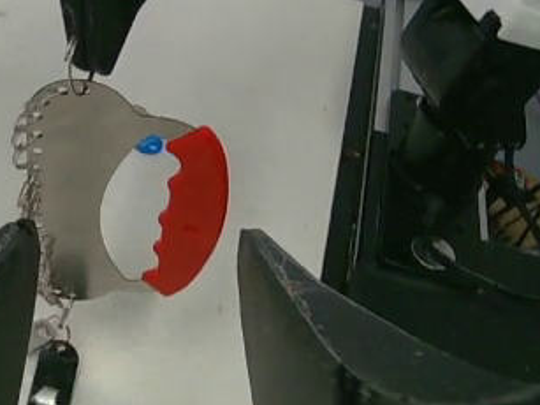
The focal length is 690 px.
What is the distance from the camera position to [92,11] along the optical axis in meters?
0.234

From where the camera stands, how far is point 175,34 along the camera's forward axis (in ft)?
2.013

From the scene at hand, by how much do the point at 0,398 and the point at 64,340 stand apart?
0.277 meters

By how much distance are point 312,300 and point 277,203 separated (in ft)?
1.298

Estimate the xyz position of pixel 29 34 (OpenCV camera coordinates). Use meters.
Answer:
(-0.208, -0.146, 0.569)

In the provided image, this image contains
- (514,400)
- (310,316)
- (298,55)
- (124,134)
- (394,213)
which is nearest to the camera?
(514,400)

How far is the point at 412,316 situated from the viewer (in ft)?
1.510

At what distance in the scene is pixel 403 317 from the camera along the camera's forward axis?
18.02 inches

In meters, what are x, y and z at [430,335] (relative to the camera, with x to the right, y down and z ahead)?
(0.096, 0.081, 0.452)

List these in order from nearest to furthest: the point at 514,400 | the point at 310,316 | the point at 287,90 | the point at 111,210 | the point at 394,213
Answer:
1. the point at 514,400
2. the point at 310,316
3. the point at 111,210
4. the point at 394,213
5. the point at 287,90

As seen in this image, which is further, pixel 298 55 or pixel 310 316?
pixel 298 55

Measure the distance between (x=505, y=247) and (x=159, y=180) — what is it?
0.247 metres

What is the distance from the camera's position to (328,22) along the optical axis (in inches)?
26.75

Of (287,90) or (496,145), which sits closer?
(496,145)

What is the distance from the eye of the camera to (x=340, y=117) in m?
0.583

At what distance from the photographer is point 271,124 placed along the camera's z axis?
0.559 m

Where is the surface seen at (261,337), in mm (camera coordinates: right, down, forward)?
(-2, 22, 117)

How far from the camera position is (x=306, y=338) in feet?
0.296

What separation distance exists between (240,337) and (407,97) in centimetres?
29.0

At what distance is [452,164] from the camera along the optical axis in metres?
0.502

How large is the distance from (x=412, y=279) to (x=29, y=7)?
15.77 inches

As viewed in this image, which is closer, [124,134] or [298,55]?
[124,134]

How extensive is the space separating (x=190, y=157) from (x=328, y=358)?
0.200 metres
